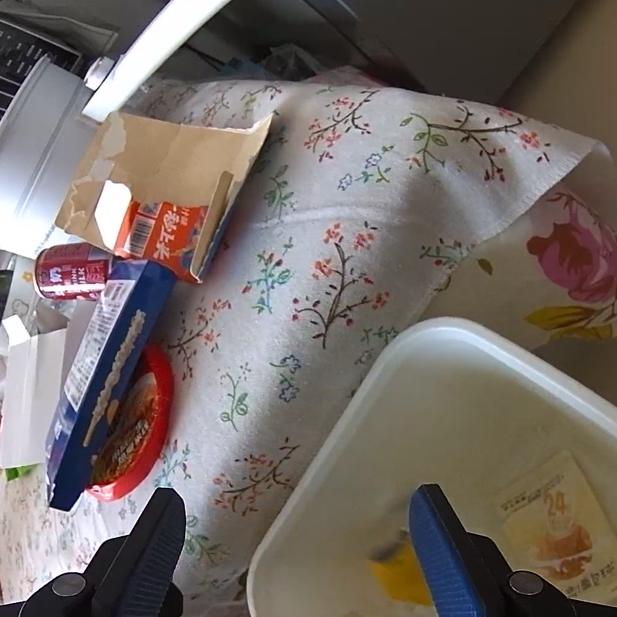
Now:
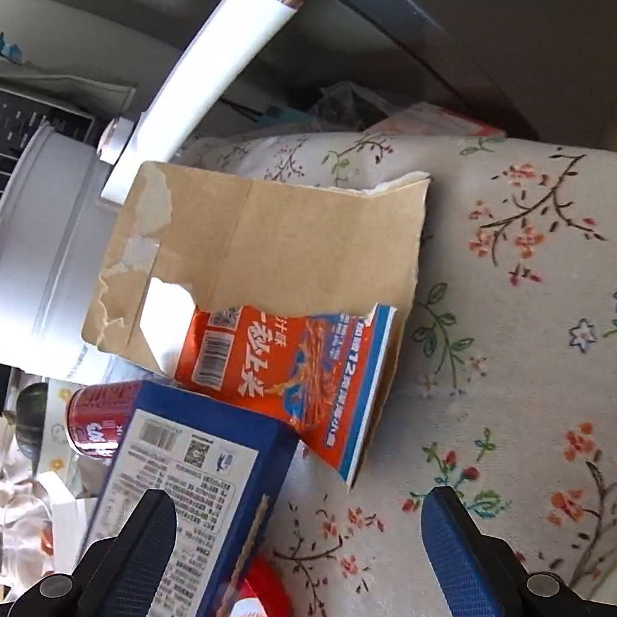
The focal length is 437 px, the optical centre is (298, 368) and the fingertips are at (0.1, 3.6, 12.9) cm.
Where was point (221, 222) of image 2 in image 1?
[156, 152]
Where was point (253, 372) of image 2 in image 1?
[164, 243]
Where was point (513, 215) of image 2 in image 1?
[329, 125]
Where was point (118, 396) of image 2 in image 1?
[76, 249]
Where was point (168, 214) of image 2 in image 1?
[122, 146]
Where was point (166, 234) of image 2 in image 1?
[120, 158]
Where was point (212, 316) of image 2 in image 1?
[142, 206]
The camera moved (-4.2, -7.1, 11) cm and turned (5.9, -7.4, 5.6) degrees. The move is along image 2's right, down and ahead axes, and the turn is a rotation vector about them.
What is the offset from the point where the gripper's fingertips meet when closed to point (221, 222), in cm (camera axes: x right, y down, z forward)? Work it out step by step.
Same point in image 1: (156, 152)
Lens distortion: too large to triangulate
Depth by eye: about 24.4 cm
Right of the camera: about -4.5 cm
Down from the camera: about -8.6 cm
From the fingertips = (right, down, depth) - fingertips = (-4.5, -8.6, 24.4) - (0.1, 3.6, 12.9) = (-4.6, -12.2, 11.5) cm
Between the fingers? no
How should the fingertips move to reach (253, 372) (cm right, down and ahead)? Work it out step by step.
Same point in image 1: (164, 243)
Lens distortion: too large to triangulate
Depth by eye: about 21.7 cm
Right of the camera = (x - centre x) * depth / focal length = (253 - 298) * 21.7 / 437 = -2.2 cm
Down from the camera = (y - centre y) * depth / focal length = (372 - 368) * 21.7 / 437 = 0.2 cm
From the fingertips = (right, down, depth) - fingertips = (-2.2, 0.2, 21.7) - (0.1, 3.6, 12.9) = (-2.3, -3.4, 8.8) cm
Between the fingers? no
